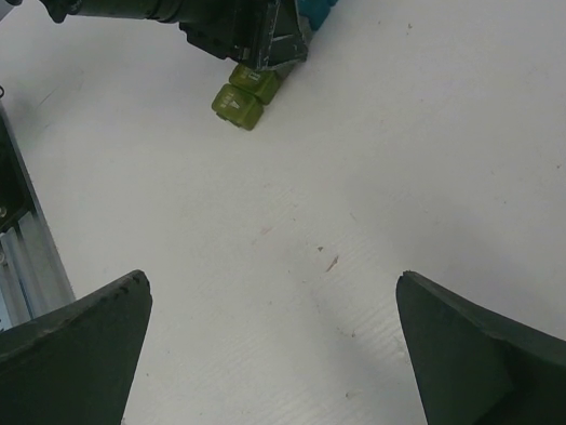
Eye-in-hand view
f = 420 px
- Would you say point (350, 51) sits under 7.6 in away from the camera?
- no
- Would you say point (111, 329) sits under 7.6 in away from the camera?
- yes
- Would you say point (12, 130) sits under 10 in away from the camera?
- no
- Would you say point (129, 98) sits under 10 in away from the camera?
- no
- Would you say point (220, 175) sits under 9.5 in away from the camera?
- no
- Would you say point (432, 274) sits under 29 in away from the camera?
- yes
